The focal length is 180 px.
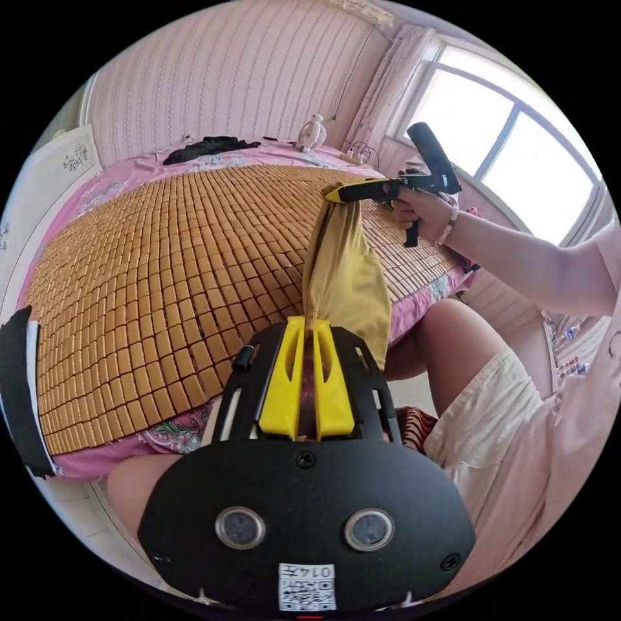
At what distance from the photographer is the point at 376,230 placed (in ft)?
1.770

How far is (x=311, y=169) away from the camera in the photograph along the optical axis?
76.3 cm

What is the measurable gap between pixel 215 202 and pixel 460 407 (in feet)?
2.420

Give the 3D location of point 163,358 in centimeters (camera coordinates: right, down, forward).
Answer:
(-21.4, 5.8, 20.6)

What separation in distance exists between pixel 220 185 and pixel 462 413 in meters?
0.866

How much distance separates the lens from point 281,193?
1.730 feet

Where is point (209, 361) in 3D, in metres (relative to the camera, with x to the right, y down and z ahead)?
(-0.143, 0.060, 0.223)

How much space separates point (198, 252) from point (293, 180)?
55.4 centimetres

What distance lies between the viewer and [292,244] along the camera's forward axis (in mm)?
389

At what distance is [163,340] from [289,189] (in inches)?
24.44

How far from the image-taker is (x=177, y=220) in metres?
0.349

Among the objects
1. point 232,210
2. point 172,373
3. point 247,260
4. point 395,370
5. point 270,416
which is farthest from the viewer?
point 395,370

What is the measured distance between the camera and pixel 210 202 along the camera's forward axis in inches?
16.35

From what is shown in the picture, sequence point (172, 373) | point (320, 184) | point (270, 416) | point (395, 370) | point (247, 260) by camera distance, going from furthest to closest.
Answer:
point (320, 184), point (395, 370), point (247, 260), point (172, 373), point (270, 416)

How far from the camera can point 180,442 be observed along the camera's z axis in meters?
0.171

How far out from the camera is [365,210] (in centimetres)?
61.1

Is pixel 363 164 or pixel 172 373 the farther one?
pixel 363 164

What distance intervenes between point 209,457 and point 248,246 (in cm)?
38.1

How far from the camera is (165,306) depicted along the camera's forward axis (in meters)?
0.242

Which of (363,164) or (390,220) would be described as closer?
(390,220)

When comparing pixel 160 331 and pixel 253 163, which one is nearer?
pixel 160 331

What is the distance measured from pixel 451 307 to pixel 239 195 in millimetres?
694

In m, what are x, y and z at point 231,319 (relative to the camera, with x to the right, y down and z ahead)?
(-0.126, 0.003, 0.265)
